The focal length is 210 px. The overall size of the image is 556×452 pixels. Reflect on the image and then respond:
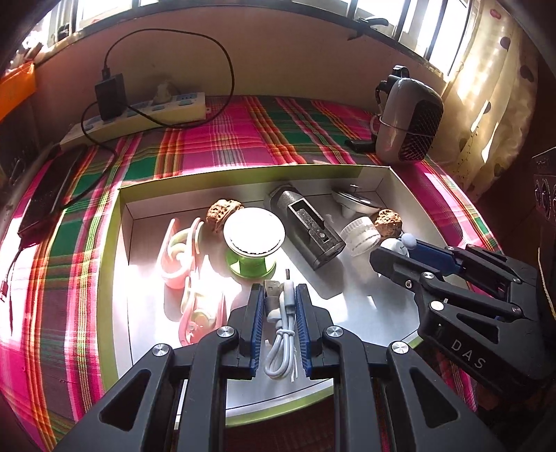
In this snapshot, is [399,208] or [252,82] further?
[252,82]

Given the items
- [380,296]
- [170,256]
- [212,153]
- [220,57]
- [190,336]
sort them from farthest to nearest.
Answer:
[220,57] → [212,153] → [380,296] → [170,256] → [190,336]

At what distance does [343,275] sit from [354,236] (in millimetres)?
29

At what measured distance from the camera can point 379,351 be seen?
0.225 ft

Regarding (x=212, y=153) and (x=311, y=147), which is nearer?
(x=212, y=153)

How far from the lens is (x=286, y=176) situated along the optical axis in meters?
0.16

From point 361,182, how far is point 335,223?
0.06m

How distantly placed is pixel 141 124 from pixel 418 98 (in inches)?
14.59

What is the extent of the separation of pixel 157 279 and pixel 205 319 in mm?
48

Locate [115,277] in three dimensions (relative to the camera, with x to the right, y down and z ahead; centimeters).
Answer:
(-9.8, 2.5, 10.0)

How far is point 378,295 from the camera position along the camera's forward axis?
143mm

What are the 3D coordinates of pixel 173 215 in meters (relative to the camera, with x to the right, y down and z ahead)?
(-0.082, -0.017, 0.154)

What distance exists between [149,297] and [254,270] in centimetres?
7.2

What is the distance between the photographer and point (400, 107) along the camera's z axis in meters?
0.20

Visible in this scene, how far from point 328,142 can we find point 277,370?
0.919 feet

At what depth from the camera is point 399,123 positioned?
0.692ft

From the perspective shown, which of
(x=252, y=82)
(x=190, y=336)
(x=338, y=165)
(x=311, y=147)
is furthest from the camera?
(x=252, y=82)

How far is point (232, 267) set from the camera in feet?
0.45

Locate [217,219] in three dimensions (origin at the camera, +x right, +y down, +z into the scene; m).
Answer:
(-0.039, -0.010, 0.133)

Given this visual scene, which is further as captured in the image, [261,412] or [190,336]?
[190,336]

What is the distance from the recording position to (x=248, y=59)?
11.73 inches

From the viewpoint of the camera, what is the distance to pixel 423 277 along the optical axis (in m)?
0.10

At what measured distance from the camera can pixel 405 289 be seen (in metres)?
0.15
